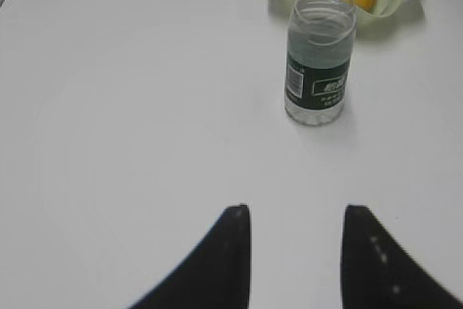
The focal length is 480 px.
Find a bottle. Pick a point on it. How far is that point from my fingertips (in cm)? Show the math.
Where the fingertips would meet: pixel (295, 255), depth ~ 12.0 cm
Bottle: pixel (321, 52), depth ~ 40.1 cm
Ahead = object depth - fingertip depth = 40.1 - 12.0 = 28.1 cm
Right of the fingertips ~ 2.8 cm
Down from the fingertips ~ -8.6 cm
Total distance = sqrt(ahead**2 + right**2 + down**2) = sqrt(28.1**2 + 2.8**2 + (-8.6)**2) = 29.5 cm
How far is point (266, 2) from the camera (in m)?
0.608
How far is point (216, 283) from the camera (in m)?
0.082
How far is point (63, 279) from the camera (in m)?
0.357
